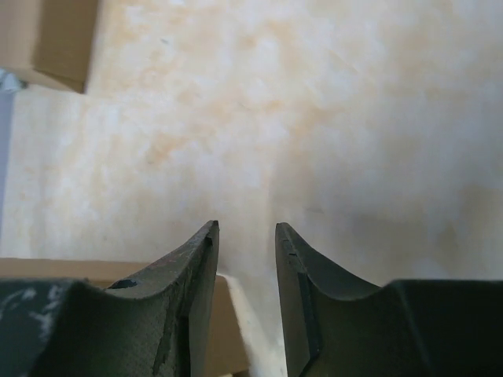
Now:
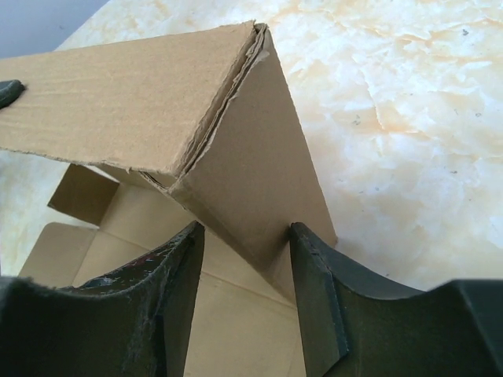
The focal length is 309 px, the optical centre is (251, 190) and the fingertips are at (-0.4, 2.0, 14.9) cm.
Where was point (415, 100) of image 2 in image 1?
[167, 116]
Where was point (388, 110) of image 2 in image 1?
[159, 137]
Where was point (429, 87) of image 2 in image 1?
[169, 99]
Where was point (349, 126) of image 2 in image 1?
[147, 168]
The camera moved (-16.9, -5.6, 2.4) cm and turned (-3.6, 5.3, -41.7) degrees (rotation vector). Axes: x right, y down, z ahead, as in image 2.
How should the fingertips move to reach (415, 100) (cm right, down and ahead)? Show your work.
Match in image 1: (167, 116)
Lens distortion: small
Without the rotation = (167, 116) rotated by (3.6, -5.3, 41.7) degrees = (217, 46)
Disparity in x = 217 - 415 = -198 px
Pixels from centre = 217 - 251 = -34 px
Depth = (focal length * move right - pixels from centre * move ahead) / disparity = (309 * (-16.9) - (-34) * 2.4) / (-198) = (-5222.1 - (-81.6)) / (-198) = -5140.5 / (-198) = 26.0 cm
Right of the camera ~ 14.0 cm
Down from the camera ~ -7.7 cm
Offset = (right, down, depth) - fingertips = (14.0, -7.7, 26.0) - (-0.4, 2.0, 14.9) = (14.4, -9.7, 11.1) cm
Between the fingers? no
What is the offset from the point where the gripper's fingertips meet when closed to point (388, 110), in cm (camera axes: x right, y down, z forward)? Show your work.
Match in image 1: (159, 137)
Lens distortion: small
Without the rotation = (159, 137) rotated by (3.6, -5.3, 41.7) degrees = (196, 56)
Disparity in x = 196 - 388 = -192 px
Pixels from centre = 196 - 251 = -55 px
Depth = (focal length * move right - pixels from centre * move ahead) / disparity = (309 * (-16.9) - (-55) * 2.4) / (-192) = (-5222.1 - (-132)) / (-192) = -5090.1 / (-192) = 26.5 cm
Right of the camera ~ 11.9 cm
Down from the camera ~ -7.0 cm
Offset = (right, down, depth) - fingertips = (11.9, -7.0, 26.5) - (-0.4, 2.0, 14.9) = (12.3, -9.0, 11.6) cm
Between the fingers? no
